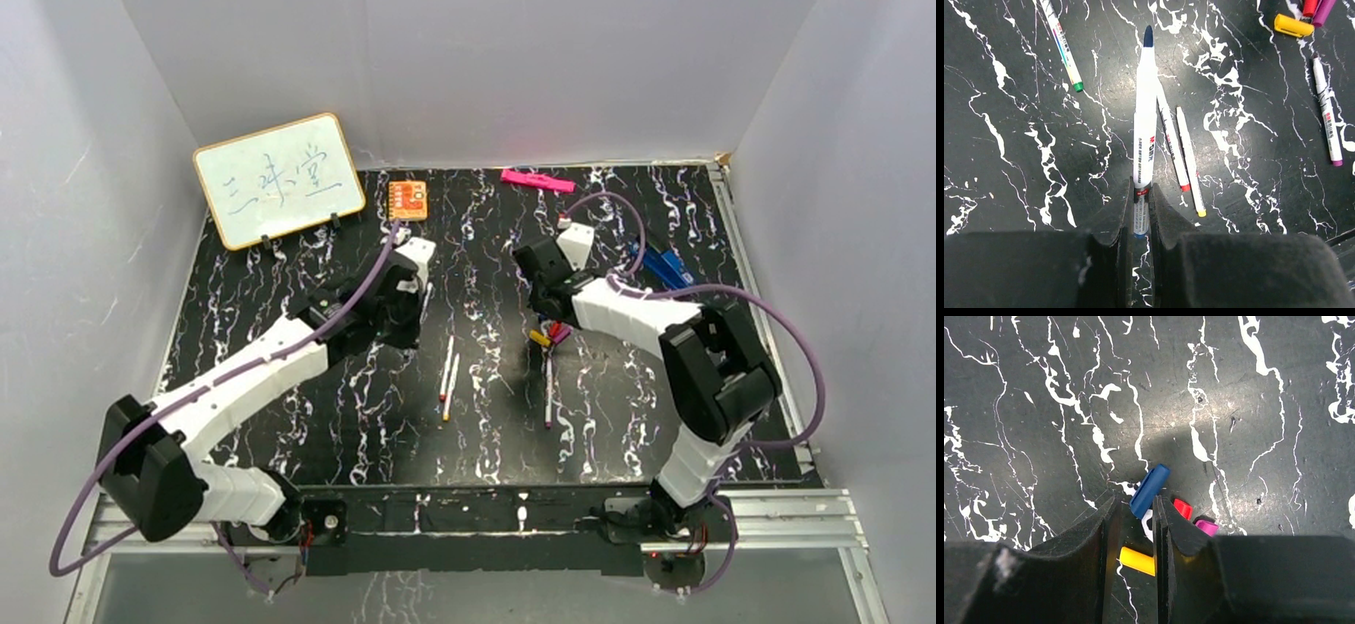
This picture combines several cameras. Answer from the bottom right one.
The yellow cap at 1136,560 closer than 20 inches to the lens?
Answer:
Yes
The tilted blue cap at 1150,490 closer than 4 inches to the lens?
Answer:
No
Pixel 1325,460 closer than 3.1 inches to the lens?
Answer:
No
